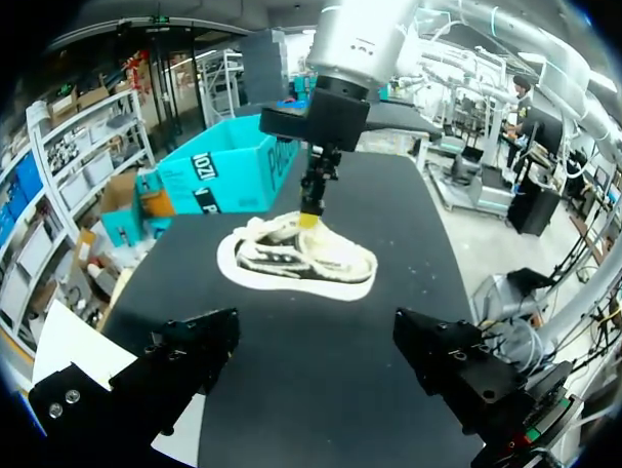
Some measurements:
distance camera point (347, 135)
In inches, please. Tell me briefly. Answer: Maybe 8.3 inches.
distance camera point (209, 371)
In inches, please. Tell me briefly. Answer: Maybe 2.6 inches.
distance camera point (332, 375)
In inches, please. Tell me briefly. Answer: Maybe 9.1 inches.
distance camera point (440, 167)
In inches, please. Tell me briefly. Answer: Maybe 83.1 inches.
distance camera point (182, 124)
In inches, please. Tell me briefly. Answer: Maybe 95.0 inches.
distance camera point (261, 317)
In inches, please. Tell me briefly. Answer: Maybe 11.9 inches.
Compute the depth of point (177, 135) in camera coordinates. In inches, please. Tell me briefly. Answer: That's 90.2 inches.
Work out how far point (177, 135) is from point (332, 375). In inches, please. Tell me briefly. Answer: 123.0 inches or so.
